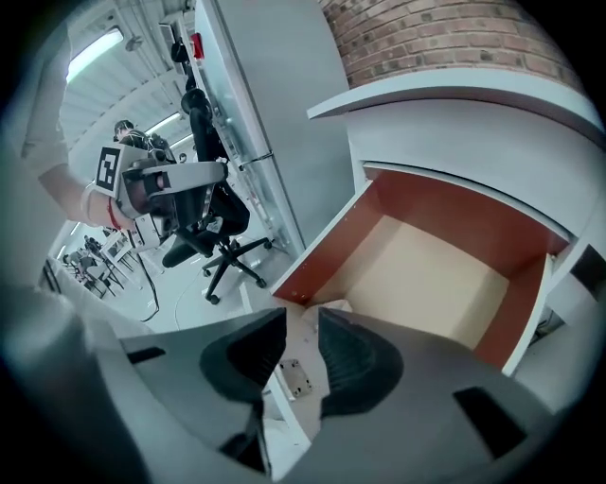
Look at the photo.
Give me the range from the camera to the drawer near <426, 275>. [inches] Number only.
7.4
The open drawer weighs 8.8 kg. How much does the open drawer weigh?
The open drawer weighs 8.8 kg.
Find the distance between the surface at <195, 266> and the camera. [inches] Number only.
49.8
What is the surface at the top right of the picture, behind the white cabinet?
A brick wall
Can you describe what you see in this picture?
My gripper's jaws are in front of an open, empty drawer in a white cabinet, with a brick wall behind it and a bright workspace with people and an office chair to the left.
Which object has the greater depth, the surface at <234, 137> or the surface at <415, 250>?
surface at <234, 137>
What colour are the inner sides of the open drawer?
Reddish brown
